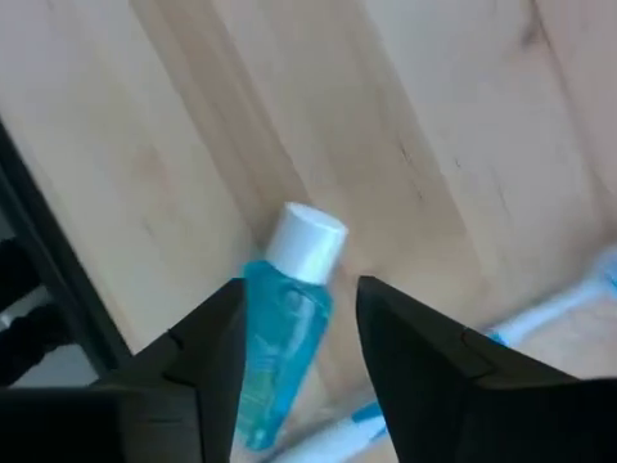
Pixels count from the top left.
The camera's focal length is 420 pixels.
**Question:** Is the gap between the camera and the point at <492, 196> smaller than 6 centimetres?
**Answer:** No

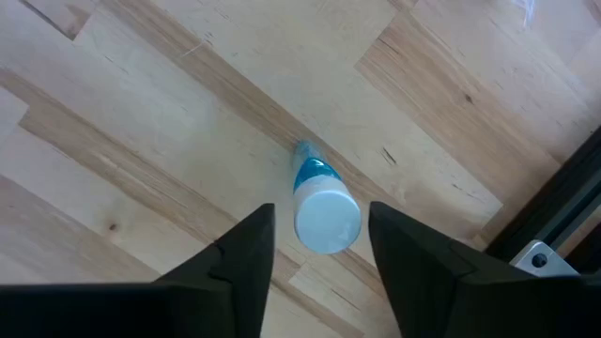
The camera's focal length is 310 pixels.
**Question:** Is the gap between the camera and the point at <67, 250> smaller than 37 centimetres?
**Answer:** Yes

